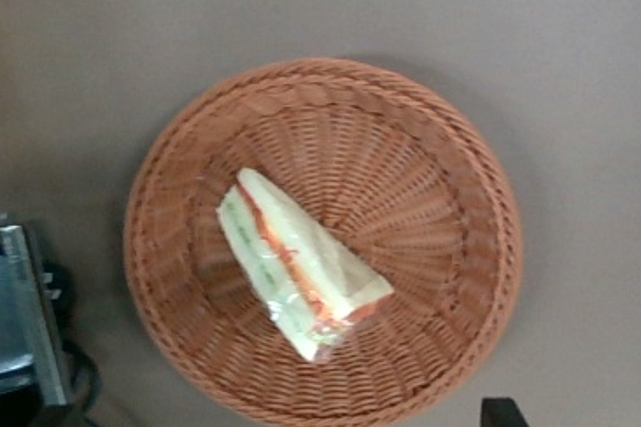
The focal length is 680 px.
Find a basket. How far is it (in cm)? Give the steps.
Position in the image: (370, 149)
Endpoints: (125, 245), (521, 245)
Size in the image = 521 - 125 = 396 px
Real size: about 29.1 cm
Distance = focal length * real size / size in the image = 680 * 29.1 / 396 = 50.0 cm
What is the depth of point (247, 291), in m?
0.553
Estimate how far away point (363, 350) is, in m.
0.566
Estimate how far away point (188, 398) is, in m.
0.598
